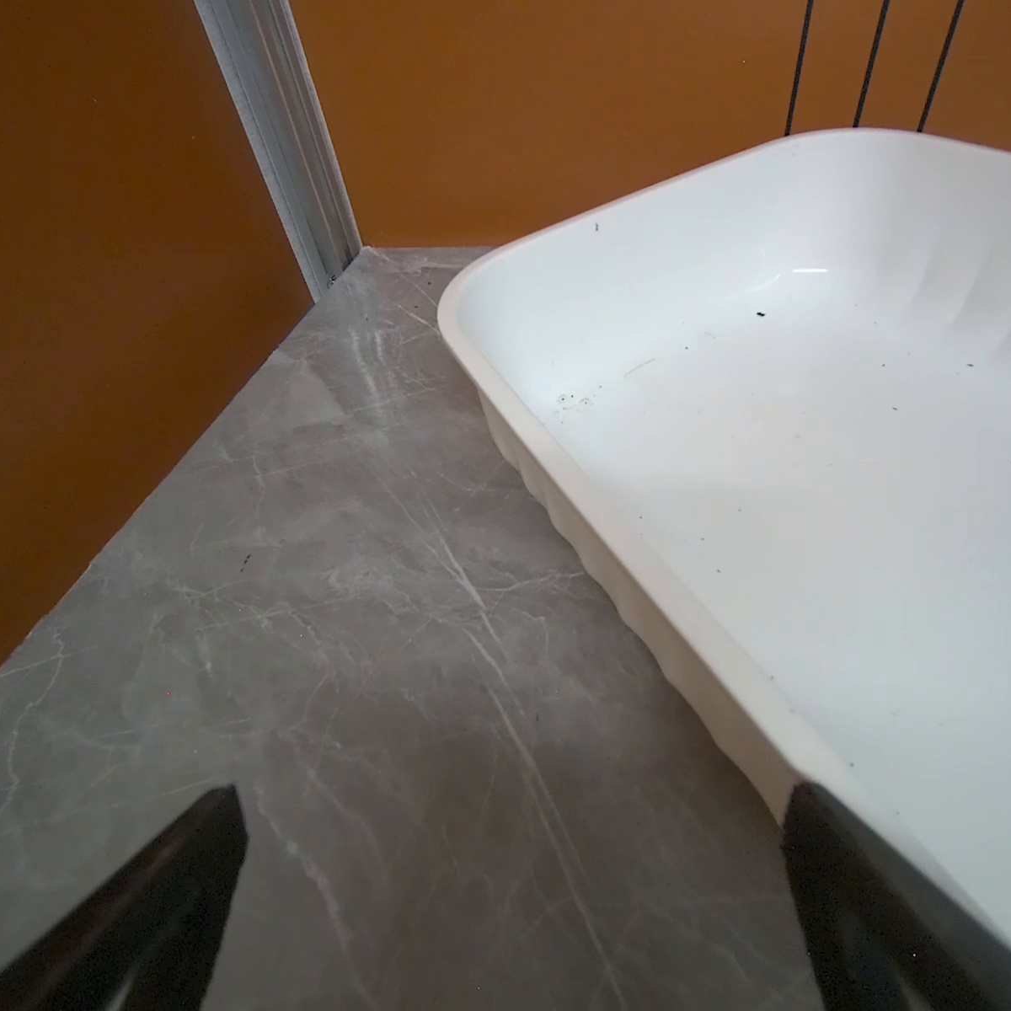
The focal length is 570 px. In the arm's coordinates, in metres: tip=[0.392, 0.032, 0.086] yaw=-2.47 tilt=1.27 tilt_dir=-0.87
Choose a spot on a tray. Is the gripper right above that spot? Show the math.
Tray: at (915, 405)
Going straight down, the gripper lands at: (549, 921)
Error right in the image: about 0.169 m
Error up in the image: about 0.169 m
Image right, in the arm's axes = (cos(yaw), sin(yaw)) = (cos(-2.47), sin(-2.47)) = (-0.783, -0.622)
Image up, in the arm's axes = (-sin(yaw), cos(yaw)) = (0.622, -0.783)
Move = error right * image right + error up * image up = 0.169 * (-0.783, -0.622) + 0.169 * (0.622, -0.783) = (-0.027, -0.237) m
Goal = tip + move = (0.392, 0.032) + (-0.027, -0.237) = (0.365, -0.205) m
Distance to move = sqrt((-0.027)^2 + (-0.237)^2) = 0.239 m
Lined up (within 0.02 m)? 0.239 >= 0.02, so no
